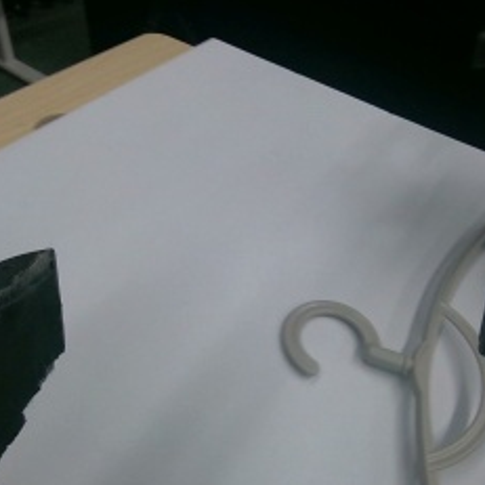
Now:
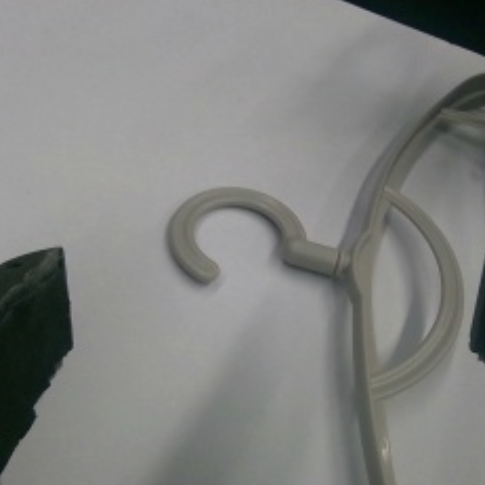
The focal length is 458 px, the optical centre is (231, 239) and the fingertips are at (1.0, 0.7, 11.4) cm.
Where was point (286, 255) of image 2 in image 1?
[366, 356]
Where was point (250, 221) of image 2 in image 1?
[340, 329]
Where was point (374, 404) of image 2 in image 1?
[430, 474]
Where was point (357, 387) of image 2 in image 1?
[418, 460]
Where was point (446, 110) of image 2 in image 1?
out of view
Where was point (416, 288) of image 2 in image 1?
[464, 388]
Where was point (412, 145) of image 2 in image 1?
[463, 263]
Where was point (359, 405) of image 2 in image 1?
[419, 474]
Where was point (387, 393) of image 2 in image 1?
[440, 466]
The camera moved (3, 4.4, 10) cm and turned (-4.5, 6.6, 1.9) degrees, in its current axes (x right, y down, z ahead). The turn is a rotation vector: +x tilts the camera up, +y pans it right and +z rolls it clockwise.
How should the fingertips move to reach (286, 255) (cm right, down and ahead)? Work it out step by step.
Match in image 1: (366, 356)
Lens distortion: small
Without the rotation = (366, 356) rotated by (4.5, -6.6, -1.9) degrees = (312, 312)
Shift in y = 312 - 255 = 57 px
Pixels from centre = 312 - 239 = 73 px
Depth = (focal length · move down - pixels from centre · move ahead) / shift = (458 · 4.4 - 73 · 10) / 57 = (2015.2 - 730) / 57 = 1285.2 / 57 = 22.5 cm
Right of the camera = (x - centre x) · depth / focal length = (286 - 231) · 22.5 / 458 = 2.7 cm
Down from the camera = (y - centre y) · depth / focal length = (255 - 239) · 22.5 / 458 = 0.8 cm
From the fingertips = (right, down, depth) - fingertips = (2.7, 0.8, 22.5) - (1.0, 0.7, 11.4) = (1.7, 0.1, 11.1) cm
Between the fingers? no
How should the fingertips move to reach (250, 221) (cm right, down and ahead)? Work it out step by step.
Match in image 1: (340, 329)
Lens distortion: small
Without the rotation = (340, 329) rotated by (4.5, -6.6, -1.9) degrees = (287, 288)
Shift in y = 288 - 221 = 67 px
Pixels from centre = 288 - 239 = 49 px
Depth = (focal length · move down - pixels from centre · move ahead) / shift = (458 · 4.4 - 49 · 10) / 67 = (2015.2 - 490) / 67 = 1525.2 / 67 = 22.8 cm
Right of the camera = (x - centre x) · depth / focal length = (250 - 231) · 22.8 / 458 = 0.9 cm
Down from the camera = (y - centre y) · depth / focal length = (221 - 239) · 22.8 / 458 = -0.9 cm
From the fingertips = (right, down, depth) - fingertips = (0.9, -0.9, 22.8) - (1.0, 0.7, 11.4) = (-0.1, -1.6, 11.4) cm
Between the fingers? no
